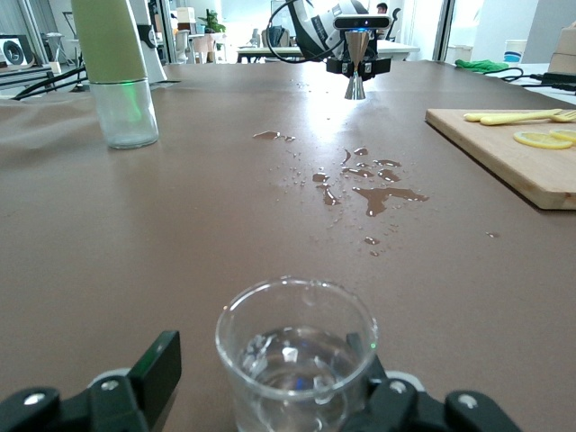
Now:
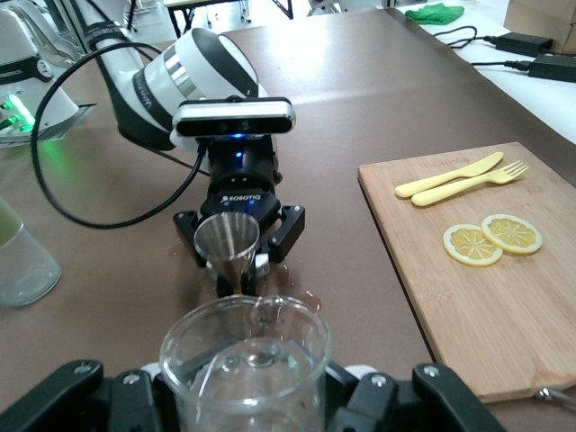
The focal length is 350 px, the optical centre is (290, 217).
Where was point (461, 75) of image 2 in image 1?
[512, 89]
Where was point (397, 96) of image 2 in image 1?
[454, 94]
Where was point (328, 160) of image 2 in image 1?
[396, 113]
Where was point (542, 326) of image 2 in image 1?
out of view
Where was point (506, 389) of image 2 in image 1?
out of view
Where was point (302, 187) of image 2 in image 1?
[374, 121]
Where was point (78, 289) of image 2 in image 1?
[174, 146]
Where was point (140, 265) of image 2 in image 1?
[230, 140]
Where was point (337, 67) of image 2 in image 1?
[397, 80]
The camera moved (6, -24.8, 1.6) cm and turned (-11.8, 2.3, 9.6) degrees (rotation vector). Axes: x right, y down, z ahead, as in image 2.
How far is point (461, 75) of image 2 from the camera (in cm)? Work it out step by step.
Same point in image 1: (512, 89)
Lens distortion: small
Without the rotation = (512, 89) rotated by (11.8, -2.3, -9.6) degrees = (484, -35)
Parallax in y = -35 - 75 = -110 px
Pixels from centre = -35 - 217 = -252 px
Depth = (focal length * move down - pixels from centre * move ahead) / parallax = (350 * (-24.8) - (-252) * 1.6) / (-110) = (-8680 - (-403.2)) / (-110) = -8276.8 / (-110) = 75.2 cm
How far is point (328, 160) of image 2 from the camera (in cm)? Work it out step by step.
Same point in image 1: (396, 113)
Lens distortion: small
Without the rotation = (396, 113) rotated by (11.8, -2.3, -9.6) degrees = (363, 13)
Parallax in y = 13 - 160 = -147 px
Pixels from centre = 13 - 217 = -204 px
Depth = (focal length * move down - pixels from centre * move ahead) / parallax = (350 * (-24.8) - (-204) * 1.6) / (-147) = (-8680 - (-326.4)) / (-147) = -8353.6 / (-147) = 56.8 cm
